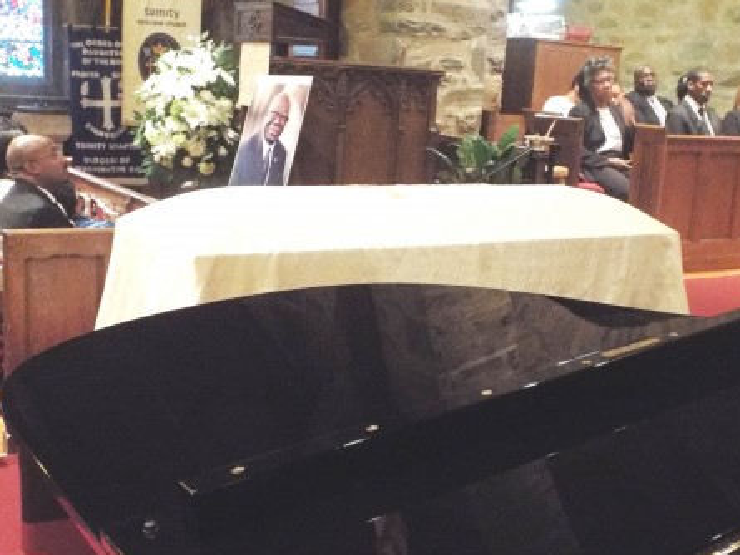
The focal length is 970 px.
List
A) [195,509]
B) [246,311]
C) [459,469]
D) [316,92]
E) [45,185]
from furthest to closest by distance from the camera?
[316,92], [45,185], [246,311], [459,469], [195,509]

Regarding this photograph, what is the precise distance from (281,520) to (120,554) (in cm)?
20

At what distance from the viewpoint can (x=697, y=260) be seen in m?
6.68

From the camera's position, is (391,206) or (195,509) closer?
(195,509)

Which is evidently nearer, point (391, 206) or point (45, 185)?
point (391, 206)

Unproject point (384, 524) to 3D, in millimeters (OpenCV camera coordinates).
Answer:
(19, 322, 1256)

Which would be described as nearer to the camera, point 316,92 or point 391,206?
point 391,206

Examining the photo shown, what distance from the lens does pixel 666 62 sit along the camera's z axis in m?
11.5

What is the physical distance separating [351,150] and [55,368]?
387 centimetres

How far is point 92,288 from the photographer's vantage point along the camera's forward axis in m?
3.07

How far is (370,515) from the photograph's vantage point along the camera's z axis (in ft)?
4.15

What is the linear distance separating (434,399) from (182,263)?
2.72 ft

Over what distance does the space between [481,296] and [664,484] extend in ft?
3.14

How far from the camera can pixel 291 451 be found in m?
1.23

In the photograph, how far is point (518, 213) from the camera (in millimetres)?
2852

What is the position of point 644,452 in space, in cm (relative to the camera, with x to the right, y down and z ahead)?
(45, 28, 156)

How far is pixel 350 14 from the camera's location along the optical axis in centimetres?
736

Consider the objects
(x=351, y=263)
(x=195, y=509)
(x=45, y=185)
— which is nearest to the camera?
(x=195, y=509)

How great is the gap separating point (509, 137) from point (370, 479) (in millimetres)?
3612

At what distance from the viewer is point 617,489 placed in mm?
1452

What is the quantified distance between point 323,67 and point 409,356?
3583mm

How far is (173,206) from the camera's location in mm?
2612

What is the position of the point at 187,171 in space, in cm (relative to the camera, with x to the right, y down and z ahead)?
(-96, -56, 518)
